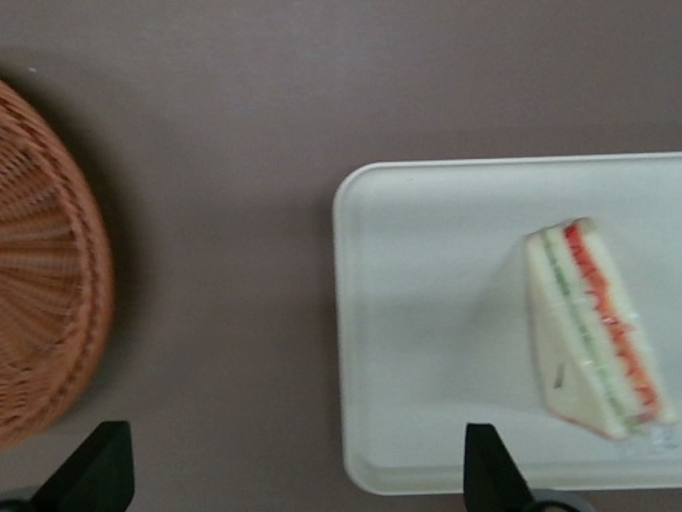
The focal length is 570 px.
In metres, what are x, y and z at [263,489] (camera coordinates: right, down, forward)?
(-0.064, 0.193, 0.469)

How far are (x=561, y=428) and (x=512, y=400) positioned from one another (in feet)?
0.154

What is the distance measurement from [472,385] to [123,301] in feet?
0.905

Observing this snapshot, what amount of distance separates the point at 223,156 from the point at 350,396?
8.10 inches

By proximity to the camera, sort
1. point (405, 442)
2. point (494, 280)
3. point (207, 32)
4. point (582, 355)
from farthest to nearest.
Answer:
point (405, 442) > point (494, 280) > point (207, 32) > point (582, 355)

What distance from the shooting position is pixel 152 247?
41.7cm

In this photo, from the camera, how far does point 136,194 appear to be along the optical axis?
16.05 inches

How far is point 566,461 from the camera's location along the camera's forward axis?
0.453 metres

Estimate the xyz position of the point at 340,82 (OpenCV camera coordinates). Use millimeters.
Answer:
(0, -119, 385)

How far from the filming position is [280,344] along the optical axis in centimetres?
43.6

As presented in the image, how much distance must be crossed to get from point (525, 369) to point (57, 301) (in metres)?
0.355

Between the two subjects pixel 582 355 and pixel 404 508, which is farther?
pixel 404 508

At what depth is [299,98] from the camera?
38.9cm

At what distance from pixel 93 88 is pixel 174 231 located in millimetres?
112

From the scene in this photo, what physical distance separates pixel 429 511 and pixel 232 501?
0.164m

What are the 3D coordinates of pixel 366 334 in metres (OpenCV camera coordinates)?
(0.019, 0.060, 0.431)

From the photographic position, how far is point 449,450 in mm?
454

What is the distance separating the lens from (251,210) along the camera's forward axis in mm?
409

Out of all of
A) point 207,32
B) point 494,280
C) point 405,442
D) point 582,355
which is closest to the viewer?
point 582,355

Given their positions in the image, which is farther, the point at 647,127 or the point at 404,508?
the point at 404,508

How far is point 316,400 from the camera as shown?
1.467ft

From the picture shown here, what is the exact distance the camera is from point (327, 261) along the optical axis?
418mm
